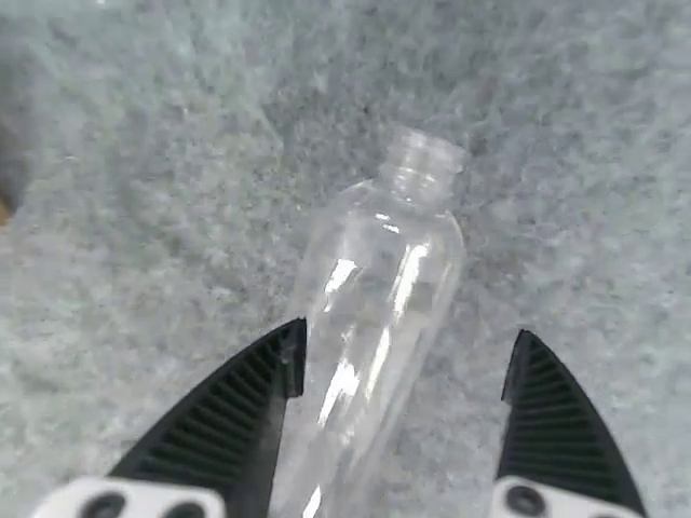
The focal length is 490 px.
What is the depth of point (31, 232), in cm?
15.4
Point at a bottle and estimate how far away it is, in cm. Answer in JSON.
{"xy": [382, 263], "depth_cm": 14.8}
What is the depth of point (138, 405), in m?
0.18
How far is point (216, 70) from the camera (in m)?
0.13
